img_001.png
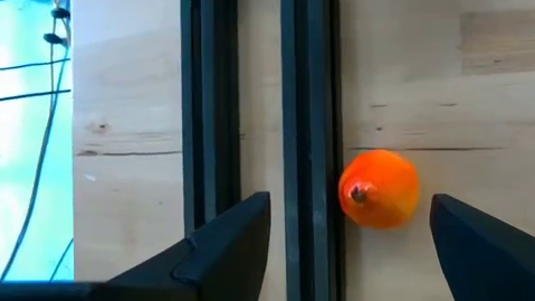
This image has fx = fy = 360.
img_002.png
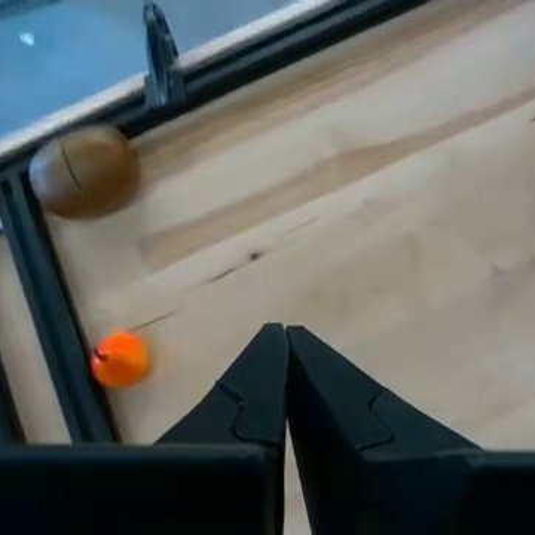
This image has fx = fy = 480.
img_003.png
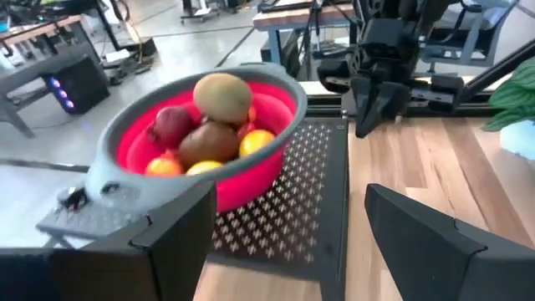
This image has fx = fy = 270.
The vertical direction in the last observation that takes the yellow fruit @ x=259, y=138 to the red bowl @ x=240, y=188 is down.
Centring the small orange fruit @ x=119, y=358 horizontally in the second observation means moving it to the right.
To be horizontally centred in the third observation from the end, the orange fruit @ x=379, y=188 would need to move left.
